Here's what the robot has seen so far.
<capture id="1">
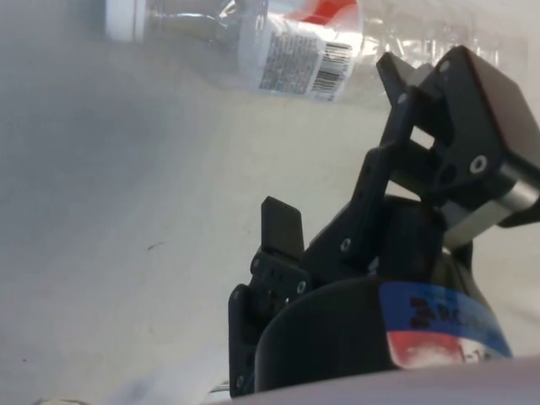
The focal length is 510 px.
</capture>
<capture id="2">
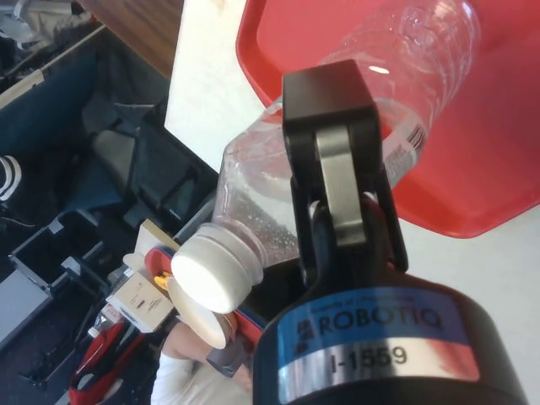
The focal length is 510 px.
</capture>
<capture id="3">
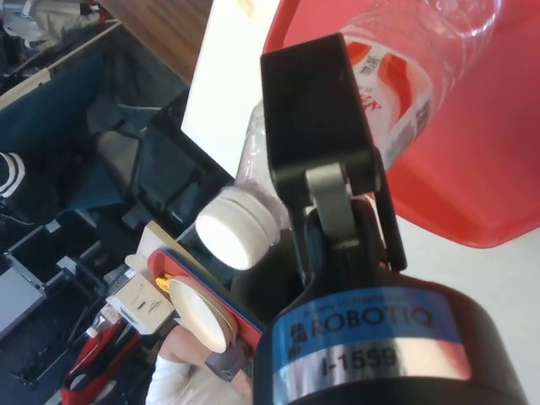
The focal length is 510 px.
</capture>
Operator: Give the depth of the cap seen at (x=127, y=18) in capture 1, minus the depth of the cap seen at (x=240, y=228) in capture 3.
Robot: 1.6 inches
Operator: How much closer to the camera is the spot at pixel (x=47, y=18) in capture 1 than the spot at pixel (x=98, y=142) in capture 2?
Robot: 70.4 inches
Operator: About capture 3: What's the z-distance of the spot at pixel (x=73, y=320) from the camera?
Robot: roughly 164.6 inches
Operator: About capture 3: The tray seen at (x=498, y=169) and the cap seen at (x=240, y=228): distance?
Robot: roughly 10.4 inches
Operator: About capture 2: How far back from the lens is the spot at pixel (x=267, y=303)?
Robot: roughly 64.6 inches
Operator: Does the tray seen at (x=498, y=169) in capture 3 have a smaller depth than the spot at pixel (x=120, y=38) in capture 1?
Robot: no
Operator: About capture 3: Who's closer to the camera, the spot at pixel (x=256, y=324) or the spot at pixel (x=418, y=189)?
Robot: the spot at pixel (x=418, y=189)
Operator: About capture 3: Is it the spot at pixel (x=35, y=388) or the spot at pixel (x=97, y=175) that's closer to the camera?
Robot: the spot at pixel (x=97, y=175)
